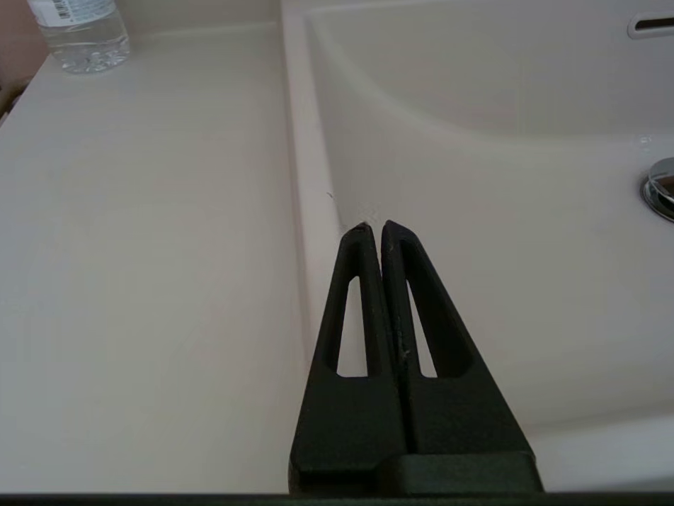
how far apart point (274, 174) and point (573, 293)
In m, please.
Approximately 0.221 metres.
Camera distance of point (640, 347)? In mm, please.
It's roughly 286 millimetres from the lens.
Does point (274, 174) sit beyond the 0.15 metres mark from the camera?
yes
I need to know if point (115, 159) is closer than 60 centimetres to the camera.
yes
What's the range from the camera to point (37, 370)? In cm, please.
23.4 centimetres or so.
